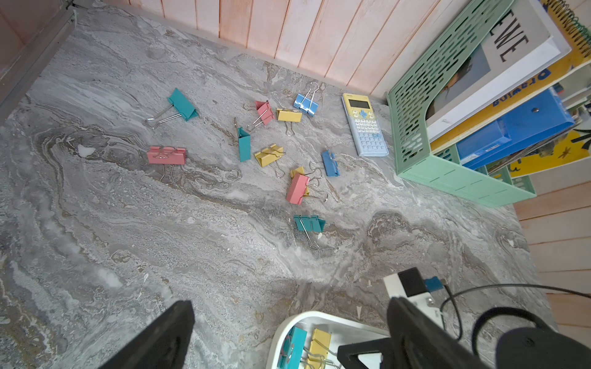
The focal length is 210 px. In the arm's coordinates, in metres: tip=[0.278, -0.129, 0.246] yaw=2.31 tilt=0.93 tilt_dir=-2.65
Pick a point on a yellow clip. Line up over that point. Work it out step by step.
Yellow clip: at (319, 343)
Spot straight below the gripper: (239, 294)
Offset right in the image ≈ 0.115 m
Offset up in the image ≈ -0.060 m
Image right, in the arm's axes = (cos(yaw), sin(yaw)) = (cos(2.31), sin(2.31)) = (-0.674, 0.739)
Image up, in the arm's axes = (-sin(yaw), cos(yaw)) = (-0.739, -0.674)
Move = offset right × image right + offset up × image up = 0.115 × (-0.674, 0.739) + (-0.060) × (-0.739, -0.674) = (-0.033, 0.125) m
Target = tip + move = (0.278, -0.129) + (-0.033, 0.125) = (0.245, -0.004) m
Length of the move = √((-0.033)² + 0.125²) = 0.129 m
Lined up before the move (within 0.02 m)? 0.129 ≥ 0.02, so no
